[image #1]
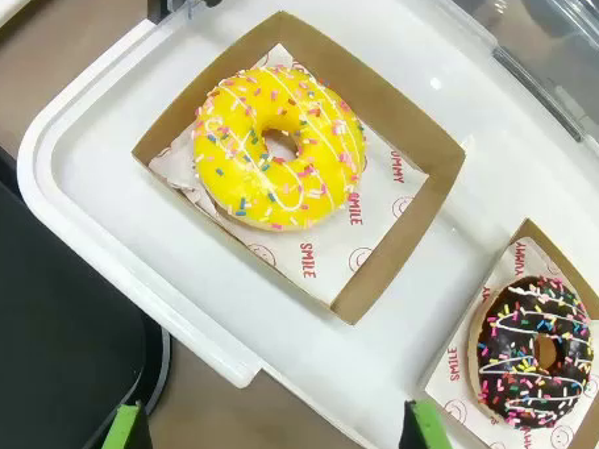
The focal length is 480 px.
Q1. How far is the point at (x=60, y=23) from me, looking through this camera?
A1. ~10.6 inches

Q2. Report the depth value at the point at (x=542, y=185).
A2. ~10.8 inches

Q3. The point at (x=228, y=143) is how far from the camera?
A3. ~8.8 inches

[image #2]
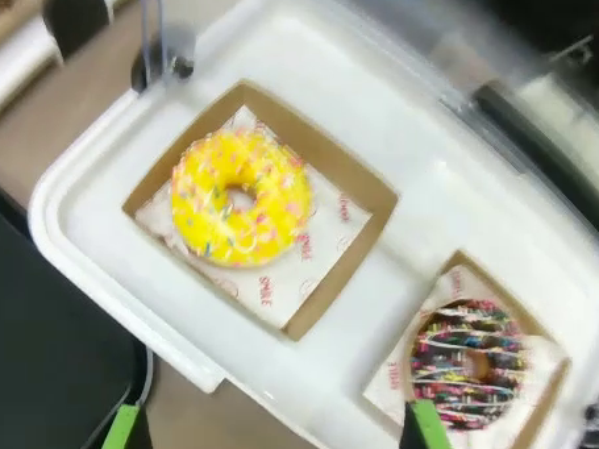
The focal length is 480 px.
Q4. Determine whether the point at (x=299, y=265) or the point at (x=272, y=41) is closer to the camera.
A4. the point at (x=299, y=265)

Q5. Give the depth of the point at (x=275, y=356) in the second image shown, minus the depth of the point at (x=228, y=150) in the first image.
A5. 2.2 inches

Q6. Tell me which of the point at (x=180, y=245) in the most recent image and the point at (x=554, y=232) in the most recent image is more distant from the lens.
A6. the point at (x=554, y=232) in the most recent image

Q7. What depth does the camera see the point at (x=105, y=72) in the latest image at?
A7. ~13.2 inches

